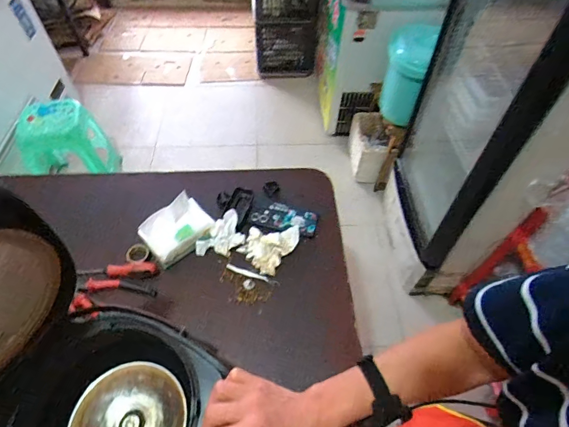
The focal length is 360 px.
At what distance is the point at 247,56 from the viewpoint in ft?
8.130

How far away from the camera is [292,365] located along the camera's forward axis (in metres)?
0.678

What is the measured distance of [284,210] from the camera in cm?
86.7

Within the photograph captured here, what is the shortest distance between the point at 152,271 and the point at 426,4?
1.754 metres

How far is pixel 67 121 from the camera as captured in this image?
159.1 centimetres

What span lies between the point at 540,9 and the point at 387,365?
1.890 meters

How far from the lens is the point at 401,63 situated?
5.050 feet

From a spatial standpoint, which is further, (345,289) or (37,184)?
(37,184)

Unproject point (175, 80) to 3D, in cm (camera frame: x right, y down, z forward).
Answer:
(-73.8, -89.8, 241.1)

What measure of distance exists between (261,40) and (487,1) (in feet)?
4.657

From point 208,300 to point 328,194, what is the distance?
0.399 meters

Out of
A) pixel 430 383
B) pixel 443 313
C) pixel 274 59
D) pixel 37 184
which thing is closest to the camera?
pixel 430 383

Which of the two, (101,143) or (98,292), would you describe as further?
(101,143)

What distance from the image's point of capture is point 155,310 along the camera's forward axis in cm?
70.3

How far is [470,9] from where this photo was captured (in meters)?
1.222

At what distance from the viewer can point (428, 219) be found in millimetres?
1573

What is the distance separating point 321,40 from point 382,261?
4.308 ft

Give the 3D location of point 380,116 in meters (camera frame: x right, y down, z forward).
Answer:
(0.521, -0.531, 1.947)

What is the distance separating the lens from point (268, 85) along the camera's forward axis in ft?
7.555

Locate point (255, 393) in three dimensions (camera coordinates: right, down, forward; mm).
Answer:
(-35, 216, 425)

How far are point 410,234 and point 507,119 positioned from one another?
31.09 inches

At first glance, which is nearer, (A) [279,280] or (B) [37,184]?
(A) [279,280]

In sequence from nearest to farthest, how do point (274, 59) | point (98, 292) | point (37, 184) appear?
point (98, 292)
point (37, 184)
point (274, 59)
